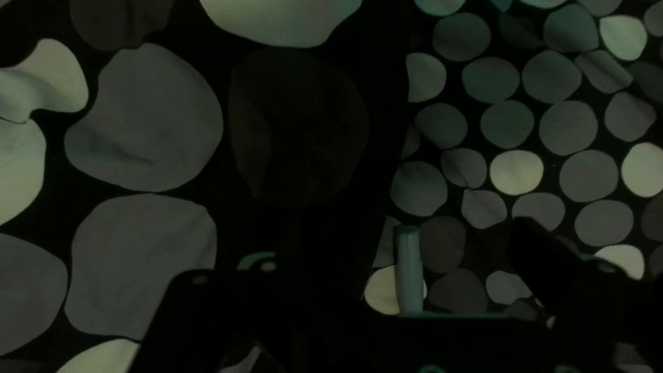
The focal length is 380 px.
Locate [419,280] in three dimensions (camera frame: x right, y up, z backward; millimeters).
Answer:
(76, -82, -335)

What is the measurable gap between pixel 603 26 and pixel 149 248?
0.40m

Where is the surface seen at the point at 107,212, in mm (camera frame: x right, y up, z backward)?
(-166, -18, -280)

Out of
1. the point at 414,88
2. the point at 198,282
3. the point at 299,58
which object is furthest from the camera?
the point at 414,88

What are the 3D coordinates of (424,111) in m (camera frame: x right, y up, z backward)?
(0.076, 0.063, -0.313)

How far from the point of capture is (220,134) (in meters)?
0.28

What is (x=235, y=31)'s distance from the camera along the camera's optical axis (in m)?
0.27

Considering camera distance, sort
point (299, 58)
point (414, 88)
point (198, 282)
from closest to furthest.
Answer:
point (198, 282)
point (299, 58)
point (414, 88)

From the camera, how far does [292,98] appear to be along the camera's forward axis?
0.871 ft

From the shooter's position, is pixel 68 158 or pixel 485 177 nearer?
pixel 68 158

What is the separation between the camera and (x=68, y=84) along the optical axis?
0.28 meters

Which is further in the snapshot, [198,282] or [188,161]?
[188,161]

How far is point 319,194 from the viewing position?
275 mm

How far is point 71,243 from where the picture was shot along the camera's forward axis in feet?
0.92

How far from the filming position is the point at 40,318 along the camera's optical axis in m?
0.29

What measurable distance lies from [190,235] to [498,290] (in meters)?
0.28

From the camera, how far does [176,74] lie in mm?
278

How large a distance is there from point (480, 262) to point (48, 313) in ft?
1.16

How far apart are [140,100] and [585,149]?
359mm

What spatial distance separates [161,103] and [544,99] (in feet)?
0.99

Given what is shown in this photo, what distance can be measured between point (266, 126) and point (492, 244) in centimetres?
22.3

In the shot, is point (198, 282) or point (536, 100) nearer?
point (198, 282)

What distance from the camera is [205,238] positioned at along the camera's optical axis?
286 millimetres
